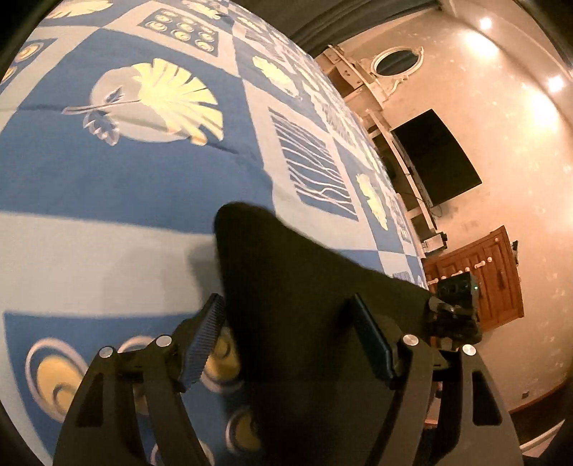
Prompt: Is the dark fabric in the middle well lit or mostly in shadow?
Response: Mostly in shadow

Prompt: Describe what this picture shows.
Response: A gripper's dark jaws are near a piece of dark fabric lying on a blue and white patterned bedspread, with a beige wall, a black screen and wooden furniture in the tilted background.

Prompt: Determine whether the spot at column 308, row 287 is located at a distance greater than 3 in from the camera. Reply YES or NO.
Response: YES.

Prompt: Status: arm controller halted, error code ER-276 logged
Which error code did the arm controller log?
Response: ER-276

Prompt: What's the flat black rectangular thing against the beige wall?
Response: Probably a TV screen

